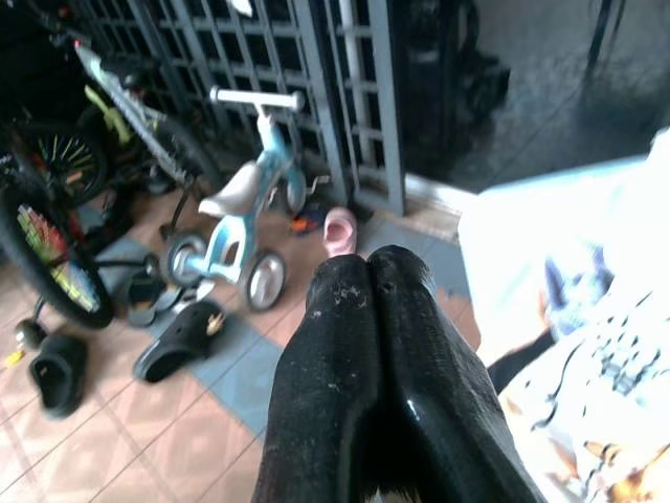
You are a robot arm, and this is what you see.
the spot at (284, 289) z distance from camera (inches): 43
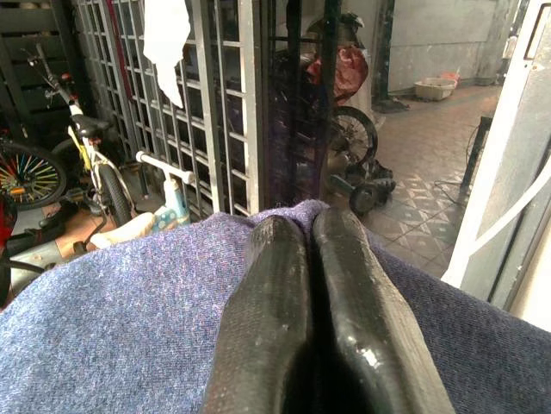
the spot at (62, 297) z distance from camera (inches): 4
